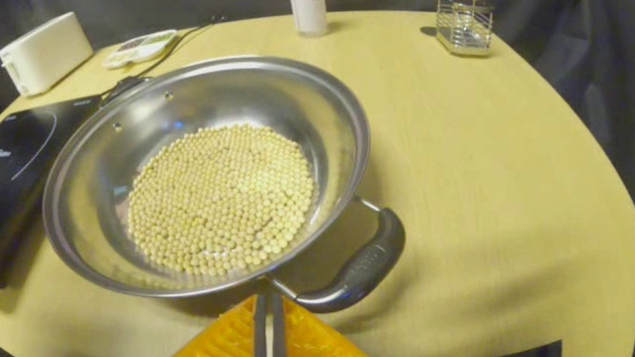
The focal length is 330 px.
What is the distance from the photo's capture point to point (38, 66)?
1.484 ft

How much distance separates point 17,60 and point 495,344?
900mm

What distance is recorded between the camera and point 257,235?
240 mm

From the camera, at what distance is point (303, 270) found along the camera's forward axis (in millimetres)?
226

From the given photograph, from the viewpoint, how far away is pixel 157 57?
54.4 cm

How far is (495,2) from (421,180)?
654 millimetres

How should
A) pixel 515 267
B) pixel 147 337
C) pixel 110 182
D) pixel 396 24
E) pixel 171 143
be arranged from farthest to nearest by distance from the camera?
1. pixel 396 24
2. pixel 171 143
3. pixel 110 182
4. pixel 515 267
5. pixel 147 337

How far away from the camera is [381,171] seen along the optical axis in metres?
0.299

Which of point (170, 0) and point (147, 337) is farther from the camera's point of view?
point (170, 0)

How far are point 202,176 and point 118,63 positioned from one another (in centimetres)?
46.4

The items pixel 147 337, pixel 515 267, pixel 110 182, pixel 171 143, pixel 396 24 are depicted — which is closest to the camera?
pixel 147 337

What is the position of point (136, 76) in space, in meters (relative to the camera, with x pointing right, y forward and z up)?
(-0.321, 0.480, 0.212)

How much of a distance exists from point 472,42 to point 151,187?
0.525 m

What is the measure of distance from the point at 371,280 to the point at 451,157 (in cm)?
20.7

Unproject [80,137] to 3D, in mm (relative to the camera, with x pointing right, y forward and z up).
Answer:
(-234, 252, 46)

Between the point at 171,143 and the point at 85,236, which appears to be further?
the point at 171,143

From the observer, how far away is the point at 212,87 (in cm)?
31.9

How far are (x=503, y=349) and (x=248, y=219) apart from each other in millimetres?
236

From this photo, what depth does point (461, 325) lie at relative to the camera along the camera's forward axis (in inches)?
7.57

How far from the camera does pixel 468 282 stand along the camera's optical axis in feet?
0.706

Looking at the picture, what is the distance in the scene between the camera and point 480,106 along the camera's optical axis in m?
0.365

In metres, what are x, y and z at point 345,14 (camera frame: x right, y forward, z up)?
(0.076, 0.629, 0.415)

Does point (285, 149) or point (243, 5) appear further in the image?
point (243, 5)
